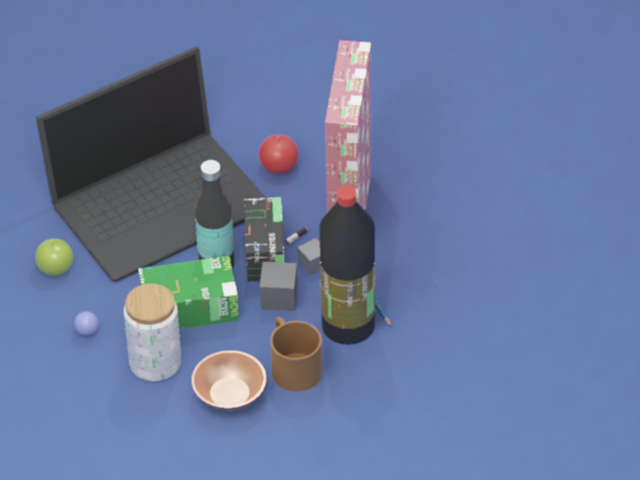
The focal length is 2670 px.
Prompt: is the cube at pixel (310, 256) closer than 1.9 m to the camera
A. Yes
B. No
Response: B

Prompt: Say how far the surface at (233, 200) is from the bottle at pixel (213, 216).
A. 0.4 m
B. 0.9 m
C. 2.0 m
D. 0.2 m
Response: D

Prompt: Let me know the depth of the surface at (279, 361).
A. 1.3 m
B. 7.6 m
C. 4.3 m
D. 2.4 m
Response: C

